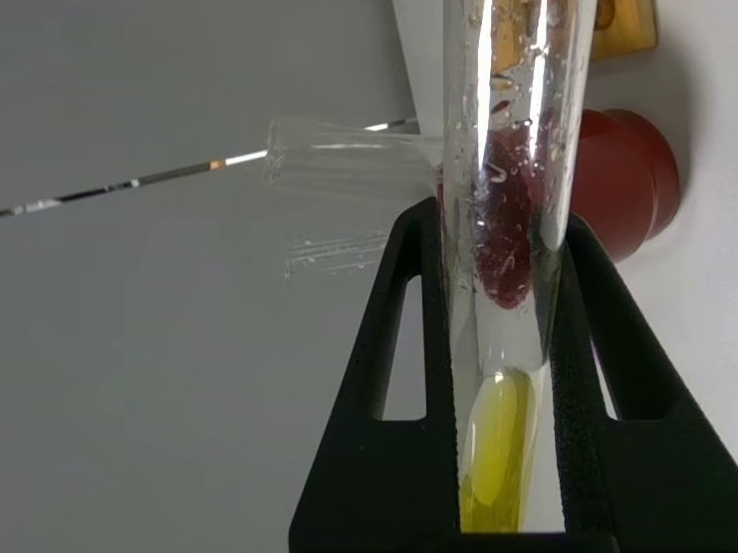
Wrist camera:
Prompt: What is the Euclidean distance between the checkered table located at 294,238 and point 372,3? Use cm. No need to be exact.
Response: I don't see a checkered table.

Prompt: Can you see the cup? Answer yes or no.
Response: Yes

